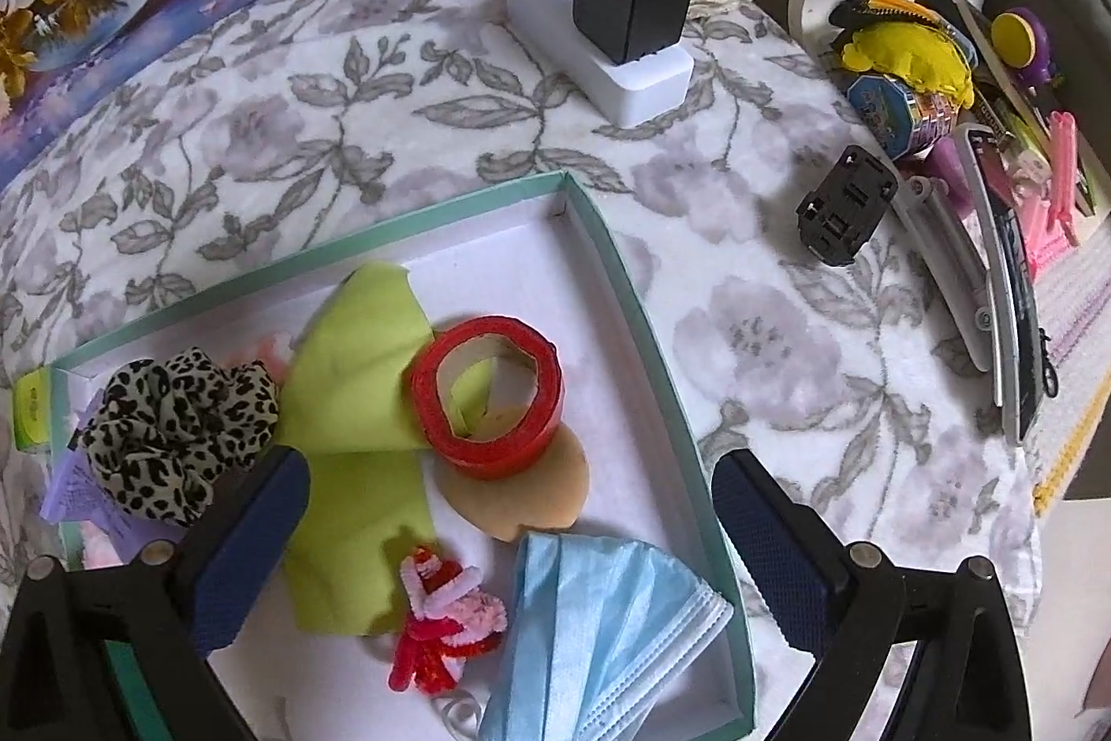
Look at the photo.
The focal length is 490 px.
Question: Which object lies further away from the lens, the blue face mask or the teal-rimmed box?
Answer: teal-rimmed box

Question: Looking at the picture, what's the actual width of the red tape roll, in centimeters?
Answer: 5.0

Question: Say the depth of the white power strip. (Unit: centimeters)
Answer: 20.2

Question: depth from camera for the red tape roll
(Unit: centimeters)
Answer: 17.7

